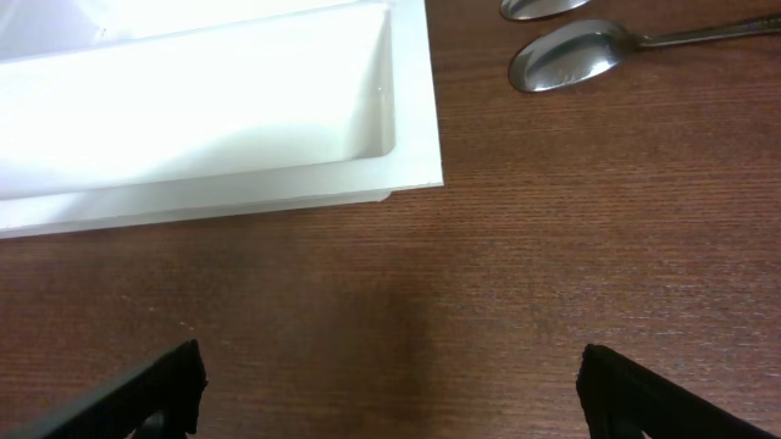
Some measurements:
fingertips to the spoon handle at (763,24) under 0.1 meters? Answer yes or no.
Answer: No
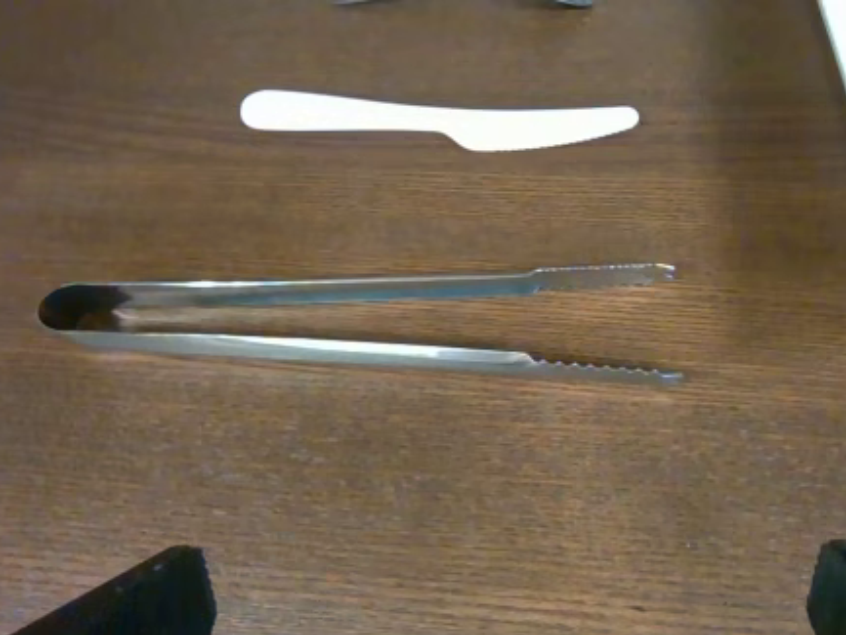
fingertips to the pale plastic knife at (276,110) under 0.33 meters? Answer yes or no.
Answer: Yes
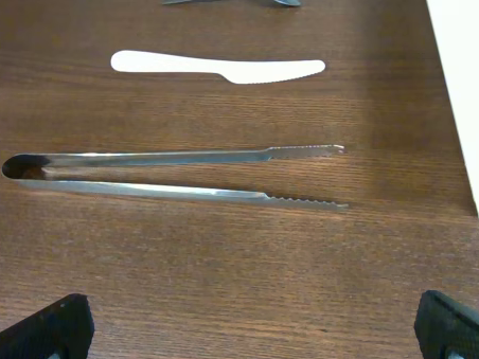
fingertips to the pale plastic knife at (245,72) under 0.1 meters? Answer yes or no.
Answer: No
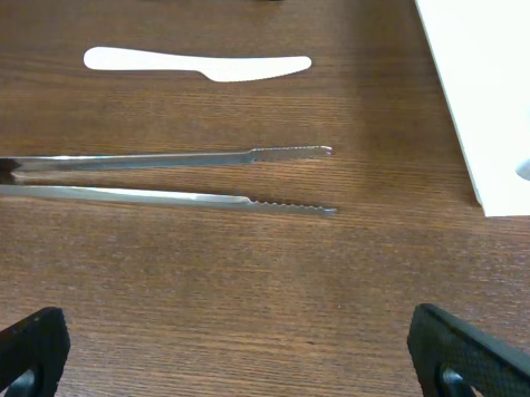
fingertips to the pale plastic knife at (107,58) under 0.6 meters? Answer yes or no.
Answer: Yes
